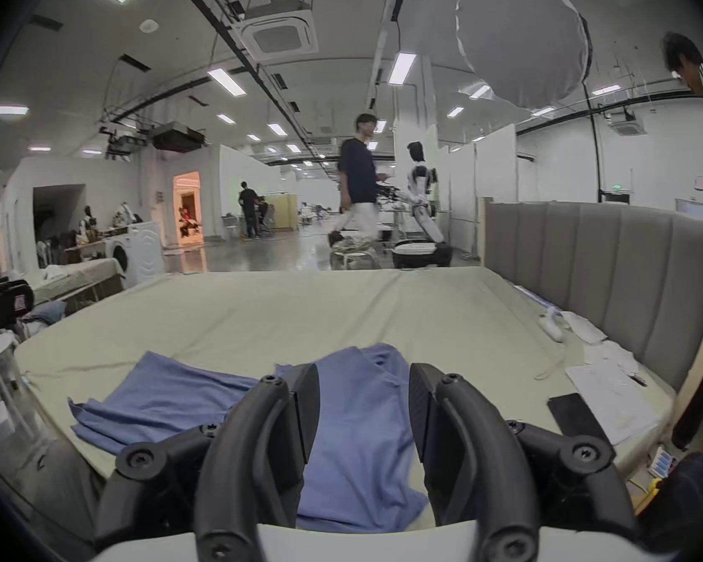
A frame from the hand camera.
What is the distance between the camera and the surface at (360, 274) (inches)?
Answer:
approximately 45.2 in
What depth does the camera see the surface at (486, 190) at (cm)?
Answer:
approximately 274.7 cm
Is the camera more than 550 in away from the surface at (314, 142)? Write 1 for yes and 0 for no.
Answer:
0
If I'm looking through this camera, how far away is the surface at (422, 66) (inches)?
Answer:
approximately 181.6 in
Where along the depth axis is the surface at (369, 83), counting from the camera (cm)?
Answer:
approximately 496.7 cm
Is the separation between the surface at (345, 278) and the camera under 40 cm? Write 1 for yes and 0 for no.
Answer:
0
